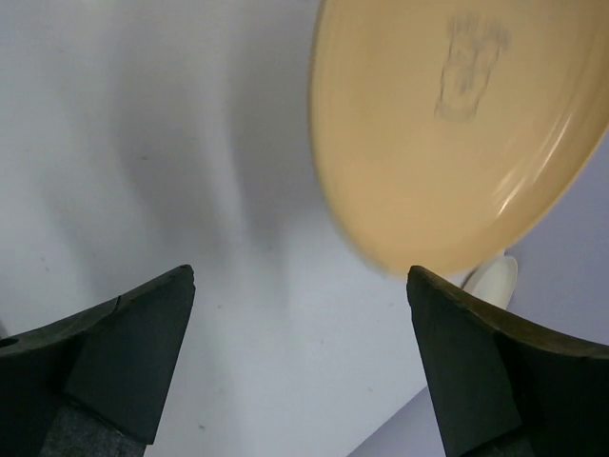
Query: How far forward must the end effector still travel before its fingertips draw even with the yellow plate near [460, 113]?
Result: approximately 0.082 m
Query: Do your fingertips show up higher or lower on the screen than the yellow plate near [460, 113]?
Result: lower
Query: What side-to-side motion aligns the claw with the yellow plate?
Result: right: 0.078 m
